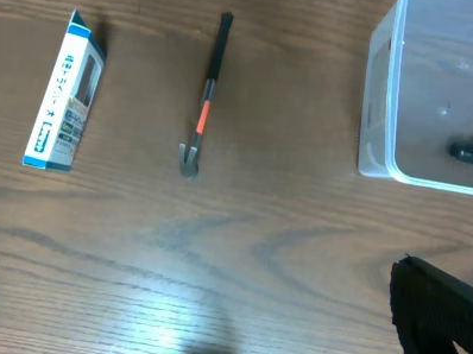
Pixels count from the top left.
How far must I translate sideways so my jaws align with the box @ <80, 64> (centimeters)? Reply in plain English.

I'd say 10.8 cm left.

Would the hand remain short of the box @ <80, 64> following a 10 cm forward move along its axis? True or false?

True

